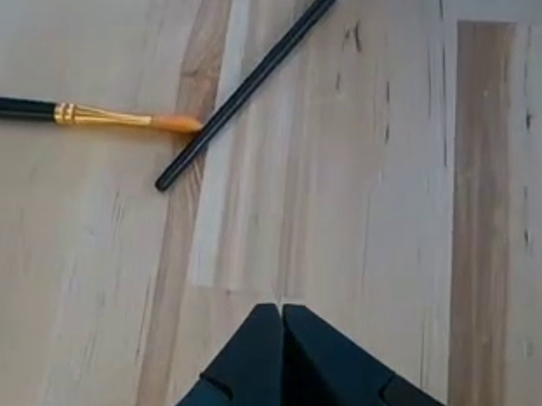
Question: The spot at pixel (490, 56) — depth? Reply in plain English.
Answer: Relative to the camera, the spot at pixel (490, 56) sits at a depth of 216 mm.

Question: So how far away from us is the spot at pixel (367, 321) in this picture? Reply in plain English.
Answer: The spot at pixel (367, 321) sits 185 mm from the camera.

Question: If you measured straight from the spot at pixel (367, 321) to the spot at pixel (478, 170) with a ruler, what would you get? Reply in plain English.
Answer: The distance separating the spot at pixel (367, 321) and the spot at pixel (478, 170) is roughly 66 mm.

Question: what depth is the spot at pixel (117, 280) at
Reply in plain English.
Answer: The distance between the lens and the spot at pixel (117, 280) is 193 mm.

Question: Checking: how far is the spot at pixel (478, 170) from my camera right now? Reply in plain English.
Answer: The spot at pixel (478, 170) appears at a camera distance of 201 mm.

Question: Estimate how far from the lens the spot at pixel (28, 186) is. Reply in plain English.
Answer: Looking through the camera, the spot at pixel (28, 186) is about 207 mm away.

Question: Work out how far the spot at pixel (117, 280) is from the spot at pixel (428, 202). Reply in plain English.
Answer: Straight-line distance, the spot at pixel (117, 280) to the spot at pixel (428, 202): 111 mm.

Question: distance from camera to the spot at pixel (428, 202)? Reply in plain English.
Answer: The camera is separated from the spot at pixel (428, 202) by 198 mm.

